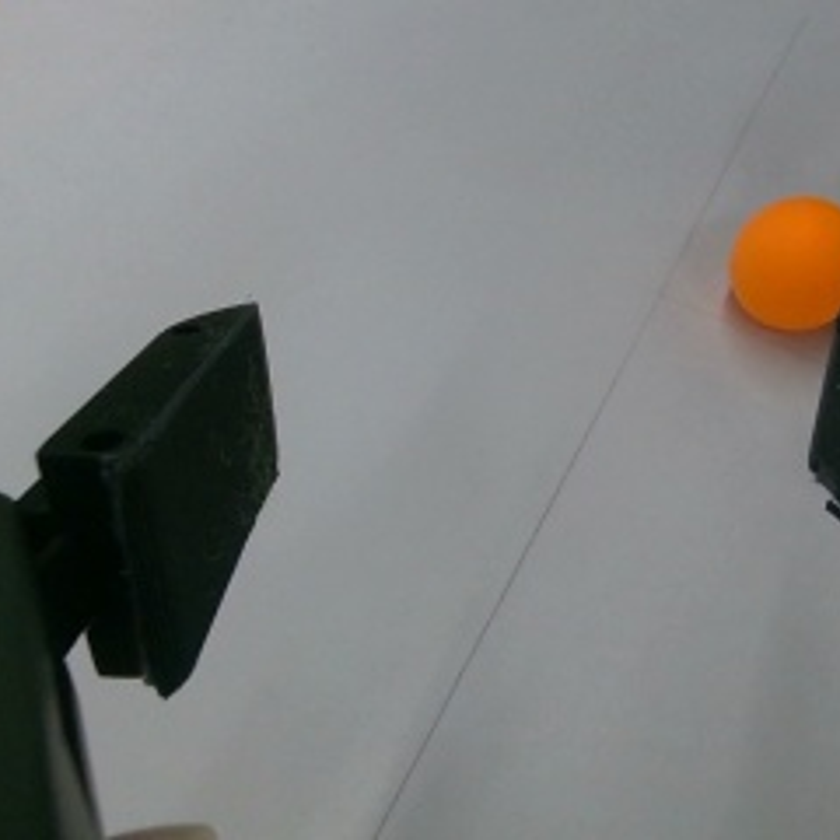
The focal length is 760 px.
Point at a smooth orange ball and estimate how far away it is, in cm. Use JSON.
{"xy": [799, 264], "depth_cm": 21.8}
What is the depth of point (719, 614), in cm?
19.5
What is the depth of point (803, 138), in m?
0.301
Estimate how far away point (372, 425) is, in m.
0.216
